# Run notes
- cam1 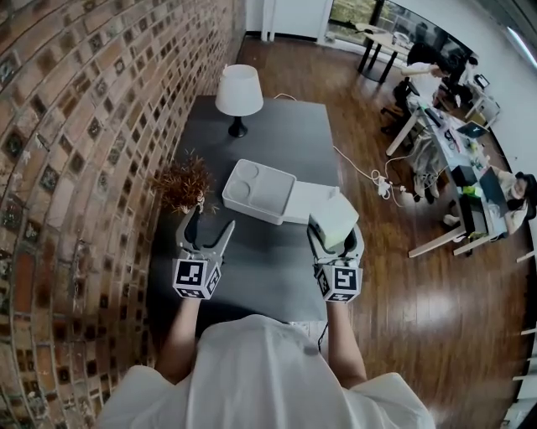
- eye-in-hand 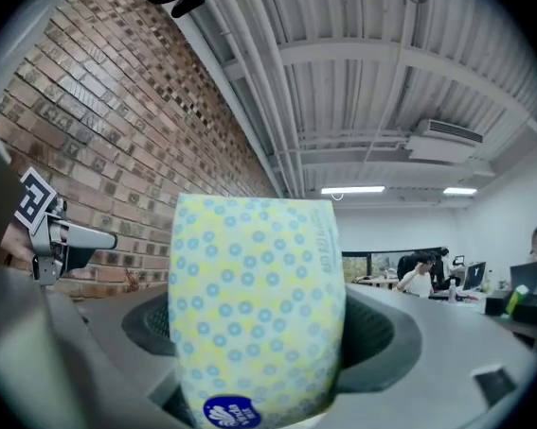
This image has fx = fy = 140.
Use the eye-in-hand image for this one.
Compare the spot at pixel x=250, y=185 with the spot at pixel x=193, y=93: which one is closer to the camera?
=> spot at pixel x=193, y=93
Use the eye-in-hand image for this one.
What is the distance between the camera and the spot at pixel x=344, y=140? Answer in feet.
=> 5.5
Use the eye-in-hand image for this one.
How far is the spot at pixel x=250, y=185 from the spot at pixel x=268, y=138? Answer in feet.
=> 3.7
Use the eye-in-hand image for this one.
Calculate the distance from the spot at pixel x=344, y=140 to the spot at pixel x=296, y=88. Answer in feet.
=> 2.9
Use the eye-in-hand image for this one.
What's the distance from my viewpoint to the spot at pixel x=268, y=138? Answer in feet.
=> 7.0
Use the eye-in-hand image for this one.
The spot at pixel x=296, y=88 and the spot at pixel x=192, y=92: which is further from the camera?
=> spot at pixel x=296, y=88
